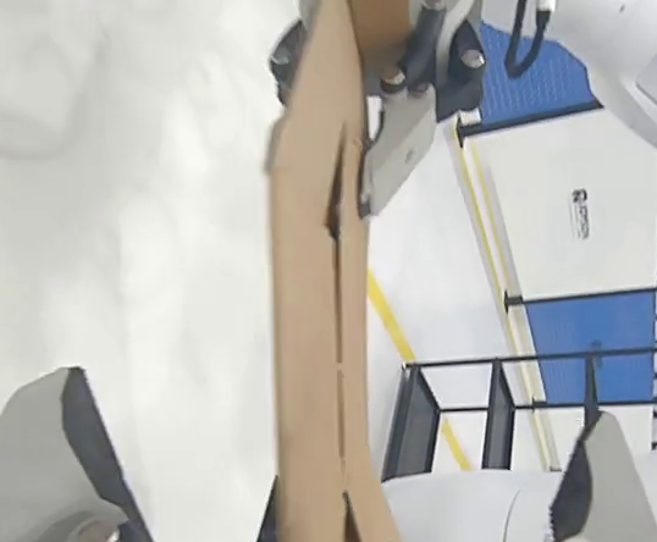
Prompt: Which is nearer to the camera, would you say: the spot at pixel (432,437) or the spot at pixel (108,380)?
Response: The spot at pixel (108,380).

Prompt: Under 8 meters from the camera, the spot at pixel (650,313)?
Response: Yes.

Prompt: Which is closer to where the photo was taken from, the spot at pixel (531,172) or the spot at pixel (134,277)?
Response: The spot at pixel (134,277).

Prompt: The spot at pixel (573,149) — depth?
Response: 3.45 meters.

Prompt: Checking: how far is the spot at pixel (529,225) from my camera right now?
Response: 3.79 meters.

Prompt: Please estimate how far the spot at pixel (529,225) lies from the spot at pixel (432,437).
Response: 1.91 meters.

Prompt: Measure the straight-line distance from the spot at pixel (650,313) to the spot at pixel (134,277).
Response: 4.07 meters.

